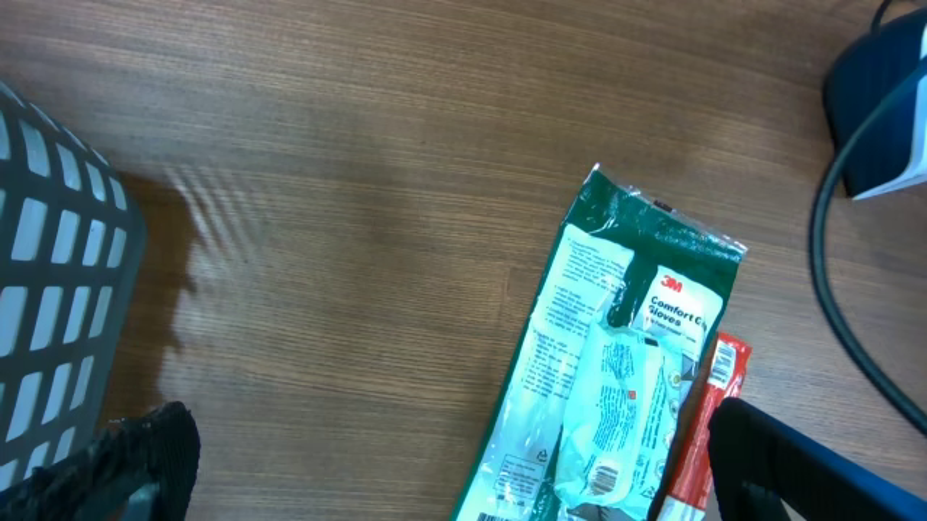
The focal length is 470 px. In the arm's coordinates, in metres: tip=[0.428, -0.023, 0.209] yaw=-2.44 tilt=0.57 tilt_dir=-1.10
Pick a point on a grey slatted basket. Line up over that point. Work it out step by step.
Grey slatted basket: pixel (73, 223)
Going straight down, the gripper lands at: (414, 345)
Gap right in the image: about -0.155 m
Gap up in the image: about 0.060 m
Image right, in the arm's axes = (cos(yaw), sin(yaw)) = (cos(-2.44), sin(-2.44)) = (-0.764, -0.645)
Image up, in the arm's axes = (-sin(yaw), cos(yaw)) = (0.645, -0.764)
Move = gap right * image right + gap up * image up = -0.155 * (-0.764, -0.645) + 0.060 * (0.645, -0.764) = (0.157, 0.054) m
Target = tip + move = (0.428, -0.023) + (0.157, 0.054) = (0.585, 0.031) m
Distance to move = sqrt(0.157^2 + 0.054^2) = 0.166 m
Already lined up (within 0.02 m)? 0.166 >= 0.02, so no
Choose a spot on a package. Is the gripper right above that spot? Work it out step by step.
Package: pixel (639, 262)
Going straight down, the gripper lands at: (414, 345)
Gap right in the image: about 0.153 m
Gap up in the image: about 0.058 m
Image right, in the arm's axes = (cos(yaw), sin(yaw)) = (cos(-2.44), sin(-2.44)) = (-0.764, -0.645)
Image up, in the arm's axes = (-sin(yaw), cos(yaw)) = (0.645, -0.764)
Move = gap right * image right + gap up * image up = 0.153 * (-0.764, -0.645) + 0.058 * (0.645, -0.764) = (-0.079, -0.143) m
Target = tip + move = (0.428, -0.023) + (-0.079, -0.143) = (0.349, -0.166) m
Distance to move = sqrt((-0.079)^2 + (-0.143)^2) = 0.163 m
Lined up (within 0.02 m)? 0.163 >= 0.02, so no
